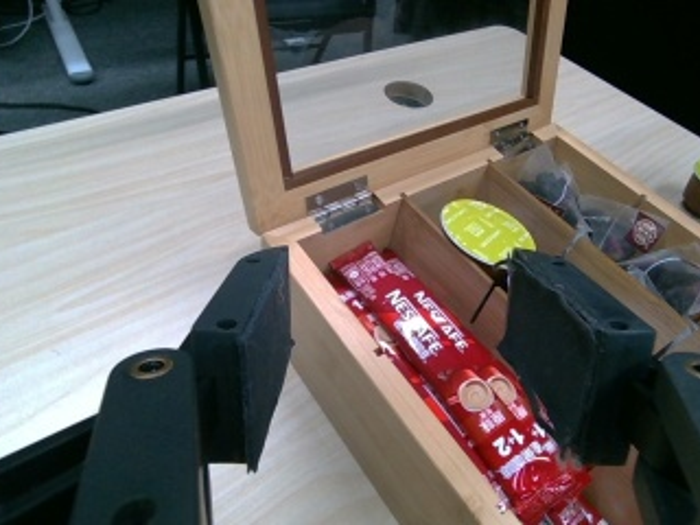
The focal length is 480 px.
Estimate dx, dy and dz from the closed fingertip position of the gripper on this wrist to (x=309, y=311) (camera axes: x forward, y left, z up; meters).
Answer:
(0.098, 0.030, -0.014)

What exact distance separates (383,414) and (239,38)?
0.518 ft

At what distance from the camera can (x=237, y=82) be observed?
19.2 centimetres

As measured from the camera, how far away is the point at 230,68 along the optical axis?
7.43 inches

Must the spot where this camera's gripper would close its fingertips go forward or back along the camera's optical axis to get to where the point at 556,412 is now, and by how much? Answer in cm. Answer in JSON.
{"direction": "back", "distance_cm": 2.9}

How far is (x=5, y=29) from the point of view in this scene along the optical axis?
1595 mm

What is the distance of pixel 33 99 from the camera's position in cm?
138.7

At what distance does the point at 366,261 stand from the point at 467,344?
0.067m

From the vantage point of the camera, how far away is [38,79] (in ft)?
4.765

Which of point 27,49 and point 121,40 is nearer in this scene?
point 27,49

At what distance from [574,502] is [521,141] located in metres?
0.212

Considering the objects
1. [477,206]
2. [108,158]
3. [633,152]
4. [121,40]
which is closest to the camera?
[477,206]

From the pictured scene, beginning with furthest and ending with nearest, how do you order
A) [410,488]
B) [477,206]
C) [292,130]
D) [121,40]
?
[121,40], [477,206], [292,130], [410,488]

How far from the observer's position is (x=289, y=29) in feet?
0.684

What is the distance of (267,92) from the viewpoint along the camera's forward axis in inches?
7.92

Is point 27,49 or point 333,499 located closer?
point 333,499

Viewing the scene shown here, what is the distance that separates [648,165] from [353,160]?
35.0 cm

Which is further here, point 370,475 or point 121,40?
point 121,40

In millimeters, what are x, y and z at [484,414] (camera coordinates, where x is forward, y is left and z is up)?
(197, -57, -64)

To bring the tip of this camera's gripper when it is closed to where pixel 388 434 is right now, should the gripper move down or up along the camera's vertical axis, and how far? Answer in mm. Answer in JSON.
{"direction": "down", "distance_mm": 61}

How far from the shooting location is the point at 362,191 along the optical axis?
9.91 inches

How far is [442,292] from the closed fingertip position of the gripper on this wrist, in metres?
0.146

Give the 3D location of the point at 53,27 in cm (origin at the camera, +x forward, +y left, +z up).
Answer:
(159.3, 98.6, 78.4)

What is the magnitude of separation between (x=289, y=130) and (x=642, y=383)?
18.5 cm

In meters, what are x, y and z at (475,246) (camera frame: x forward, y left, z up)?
(0.234, -0.063, 0.008)

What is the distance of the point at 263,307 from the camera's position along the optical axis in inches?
3.29

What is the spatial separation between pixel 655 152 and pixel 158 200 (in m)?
0.460
